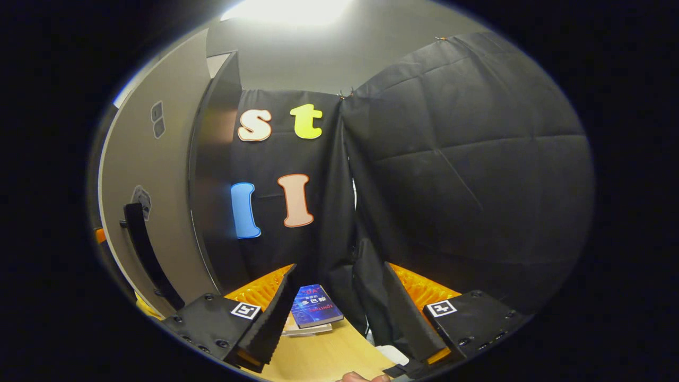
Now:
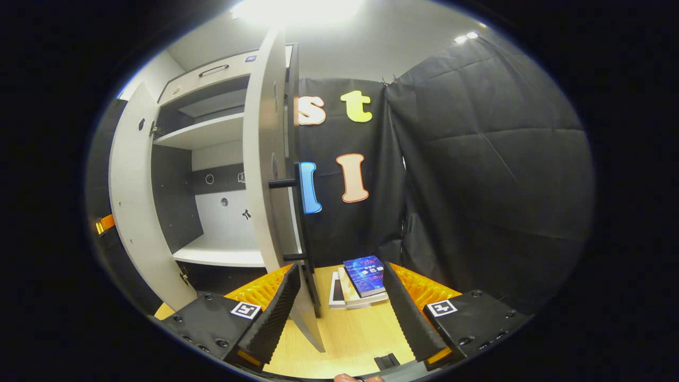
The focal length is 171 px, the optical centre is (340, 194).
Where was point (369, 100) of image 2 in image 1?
[321, 114]
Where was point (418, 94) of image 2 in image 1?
[372, 106]
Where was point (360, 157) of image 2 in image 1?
[305, 178]
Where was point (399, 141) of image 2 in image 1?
[348, 159]
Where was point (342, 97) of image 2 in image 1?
[292, 111]
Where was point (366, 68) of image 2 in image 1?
[325, 80]
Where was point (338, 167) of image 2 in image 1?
[279, 189]
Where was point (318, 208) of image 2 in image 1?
[257, 232]
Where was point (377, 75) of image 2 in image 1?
[336, 87]
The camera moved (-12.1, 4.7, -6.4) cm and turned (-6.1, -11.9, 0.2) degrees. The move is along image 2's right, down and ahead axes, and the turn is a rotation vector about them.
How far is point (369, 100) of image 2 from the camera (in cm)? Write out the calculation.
In image 1: (321, 114)
Lens distortion: too large to triangulate
Estimated depth ~ 97.5 cm
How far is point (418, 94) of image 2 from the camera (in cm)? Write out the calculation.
In image 1: (372, 106)
Lens distortion: too large to triangulate
Estimated depth ~ 69.0 cm
